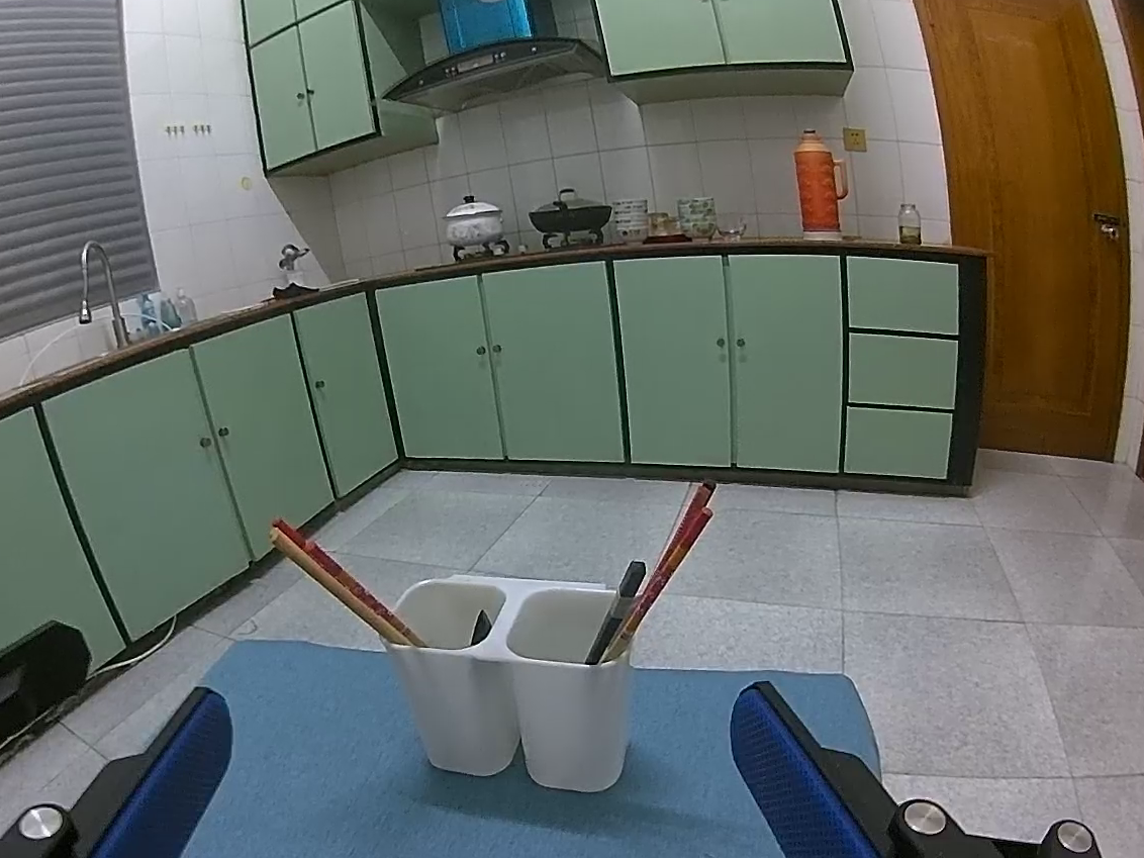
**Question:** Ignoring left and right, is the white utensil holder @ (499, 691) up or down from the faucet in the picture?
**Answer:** down

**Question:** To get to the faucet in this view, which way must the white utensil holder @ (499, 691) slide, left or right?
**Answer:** left

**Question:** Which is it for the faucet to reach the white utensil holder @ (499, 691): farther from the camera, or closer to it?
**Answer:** closer

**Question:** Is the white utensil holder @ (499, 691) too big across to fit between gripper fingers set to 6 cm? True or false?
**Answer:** True

